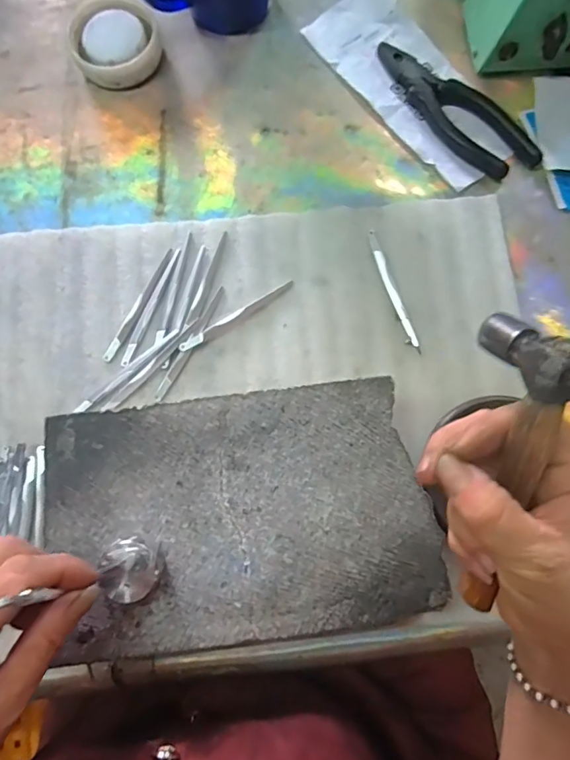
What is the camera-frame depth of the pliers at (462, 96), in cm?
42.0
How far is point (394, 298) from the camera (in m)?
0.39
